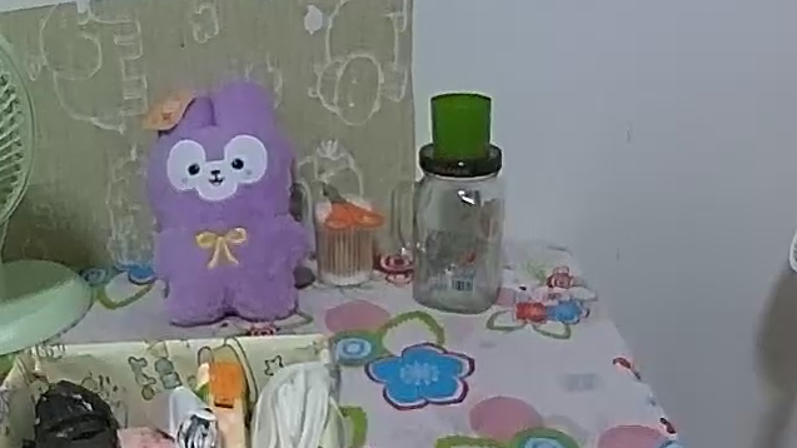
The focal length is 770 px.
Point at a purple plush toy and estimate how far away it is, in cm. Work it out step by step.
Position in the image: (222, 173)
Edges: (151, 211), (289, 197)
Size in pixels = sqrt((289 - 151)^2 + (211 - 197)^2) = 139 px
True size: about 12.6 cm
Distance from the camera = focal length * true size / size in pixels = 770 * 12.6 / 139 = 69.8 cm
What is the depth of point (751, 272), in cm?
81.1
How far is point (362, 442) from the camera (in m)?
0.526
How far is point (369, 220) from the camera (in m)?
0.685
